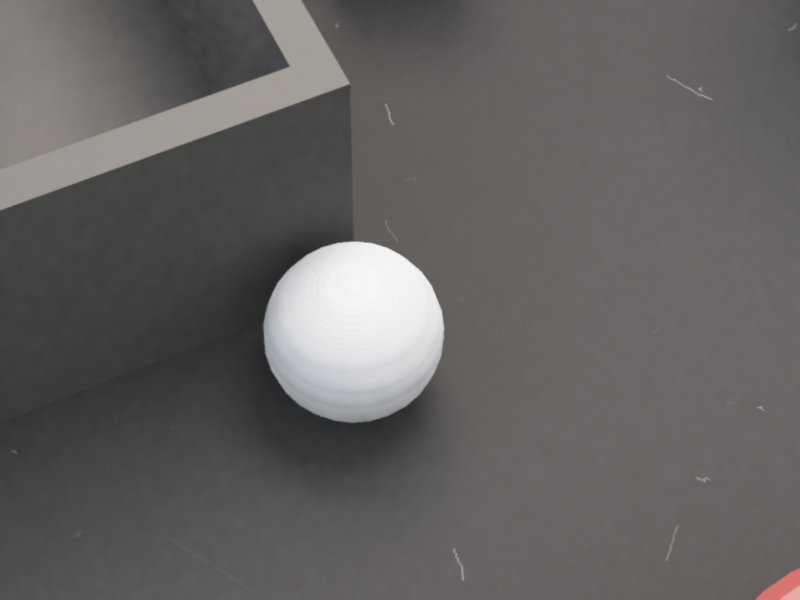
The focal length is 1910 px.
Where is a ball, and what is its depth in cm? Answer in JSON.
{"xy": [353, 332], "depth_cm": 40.2}
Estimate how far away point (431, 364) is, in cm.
41.5
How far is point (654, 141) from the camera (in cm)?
47.7
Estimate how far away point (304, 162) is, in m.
0.405
